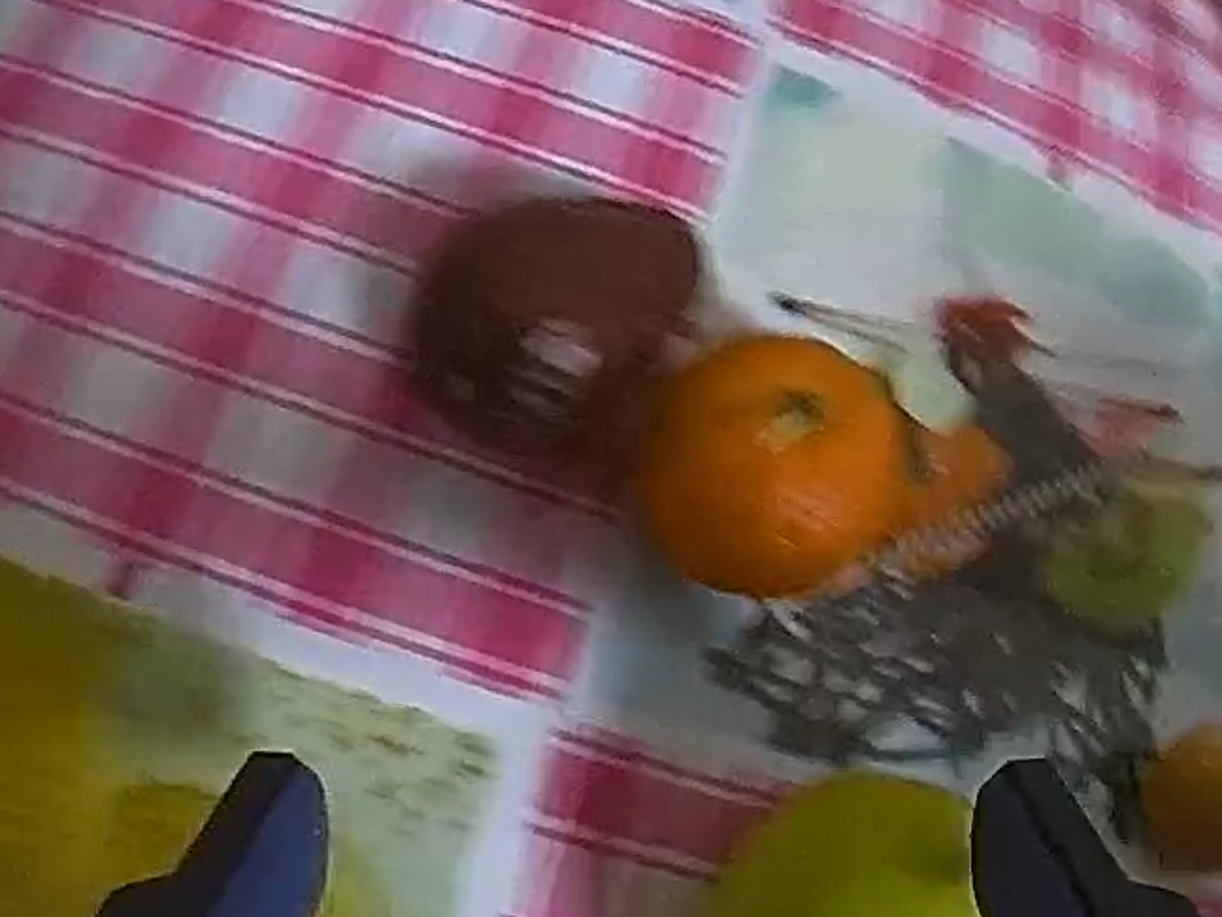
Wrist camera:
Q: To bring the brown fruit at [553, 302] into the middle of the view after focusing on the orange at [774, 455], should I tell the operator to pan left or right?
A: Left
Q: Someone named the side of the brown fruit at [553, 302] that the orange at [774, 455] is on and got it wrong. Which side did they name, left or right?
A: Left
